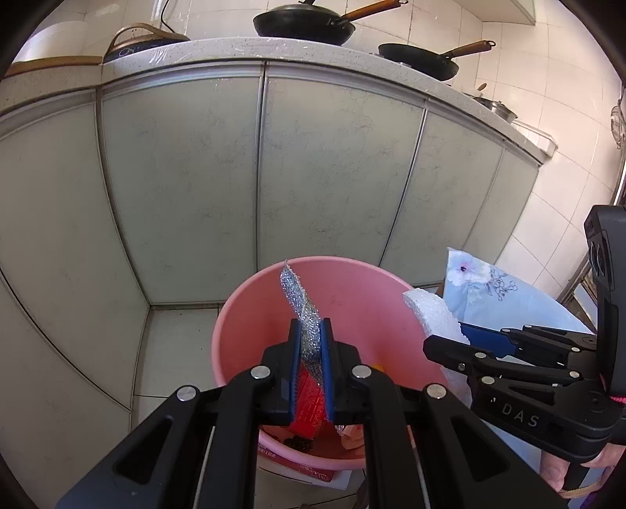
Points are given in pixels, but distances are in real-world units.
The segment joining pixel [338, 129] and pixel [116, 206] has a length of 57 centimetres.
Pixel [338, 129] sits 48 centimetres from the camera.
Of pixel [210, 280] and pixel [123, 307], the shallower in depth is pixel [123, 307].
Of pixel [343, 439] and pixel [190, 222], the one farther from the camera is pixel [190, 222].
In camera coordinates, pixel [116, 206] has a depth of 44 centimetres.
